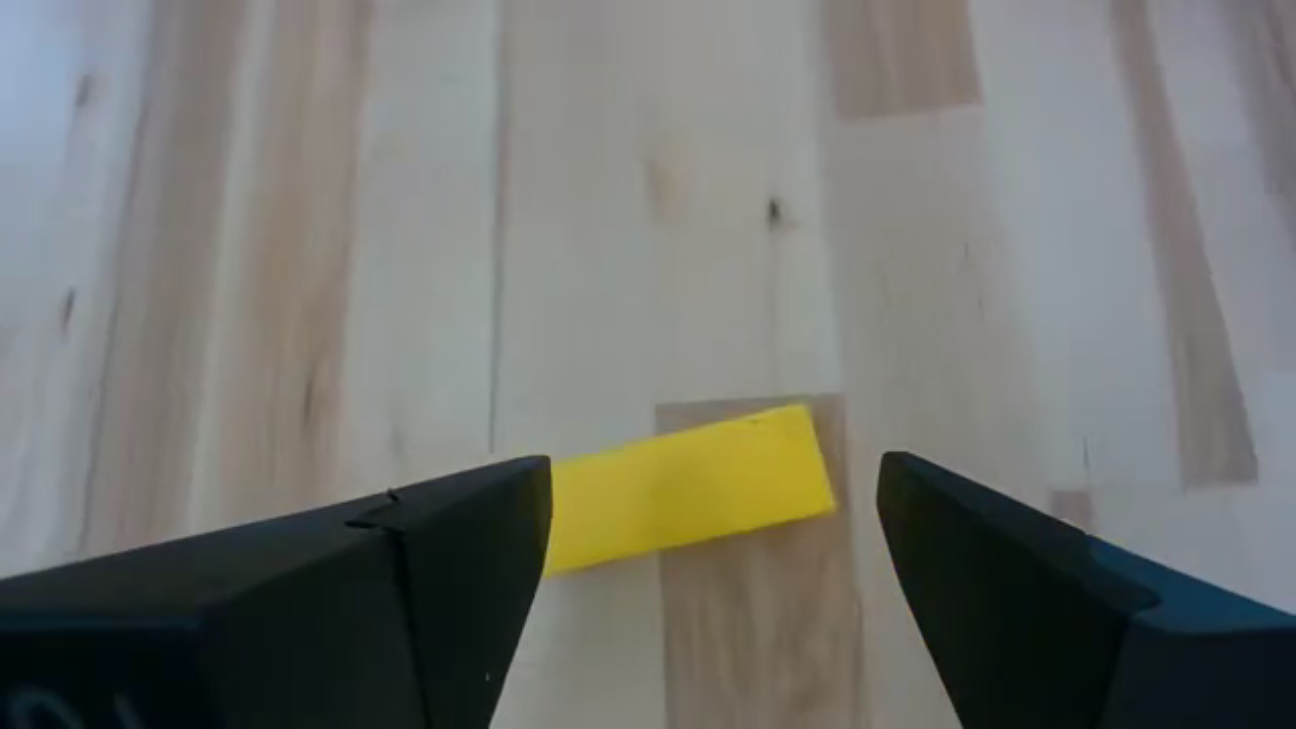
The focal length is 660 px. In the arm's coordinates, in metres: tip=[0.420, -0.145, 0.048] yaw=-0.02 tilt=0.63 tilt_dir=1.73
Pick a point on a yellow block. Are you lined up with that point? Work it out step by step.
Yellow block: pixel (689, 487)
Where the gripper would land if it went straight down: (725, 503)
Gap right in the picture ≈ -0.008 m
Gap up in the picture ≈ 0.005 m
Picture right, in the arm's axes = (cos(yaw), sin(yaw)) = (cos(-0.02), sin(-0.02)) = (1.000, -0.020)
Picture up, in the arm's axes = (-sin(yaw), cos(yaw)) = (0.020, 1.000)
Move = gap right × picture right + gap up × picture up = -0.008 × (1.000, -0.020) + 0.005 × (0.020, 1.000) = (-0.008, 0.005) m
New position = tip + move = (0.420, -0.145) + (-0.008, 0.005) = (0.412, -0.140) m
Length of the move = √((-0.008)² + 0.005²) = 0.009 m
Lined up (within 0.02 m)? 0.009 < 0.02, so yes
